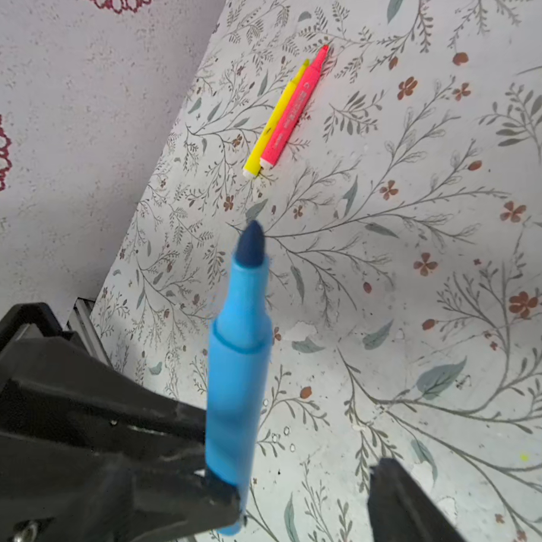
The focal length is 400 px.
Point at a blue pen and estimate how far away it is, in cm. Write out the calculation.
Pixel: (241, 328)
Edges: (208, 361), (266, 370)
Size in the image = √((266 − 208)² + (370 − 361)²) = 59 px
True size ≈ 1.3 cm
Depth = focal length × true size ÷ size in the image = 400 × 1.3 ÷ 59 = 8.8 cm
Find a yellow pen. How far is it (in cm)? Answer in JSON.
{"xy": [288, 91], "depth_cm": 39.4}
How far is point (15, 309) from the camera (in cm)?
16.8
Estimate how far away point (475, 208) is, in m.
0.24
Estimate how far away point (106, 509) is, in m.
0.08
